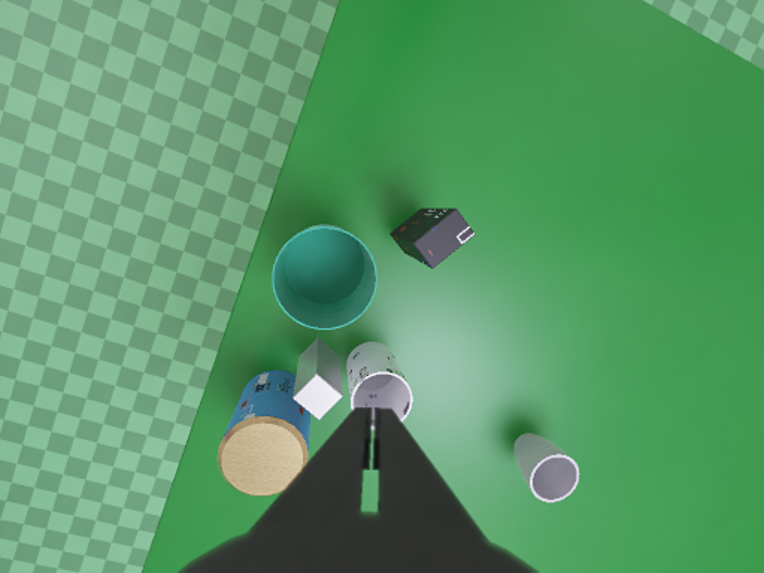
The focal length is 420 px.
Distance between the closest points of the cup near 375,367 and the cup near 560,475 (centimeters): 16
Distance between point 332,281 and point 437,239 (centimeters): 15
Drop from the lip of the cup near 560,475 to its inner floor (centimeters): 6
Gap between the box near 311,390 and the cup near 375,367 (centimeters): 1
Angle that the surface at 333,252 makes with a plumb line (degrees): 90
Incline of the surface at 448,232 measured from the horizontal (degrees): 0
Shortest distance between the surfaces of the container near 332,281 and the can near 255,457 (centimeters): 8
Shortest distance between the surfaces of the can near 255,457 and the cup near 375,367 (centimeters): 4
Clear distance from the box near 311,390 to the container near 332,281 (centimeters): 3
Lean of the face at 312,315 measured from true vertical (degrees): 1
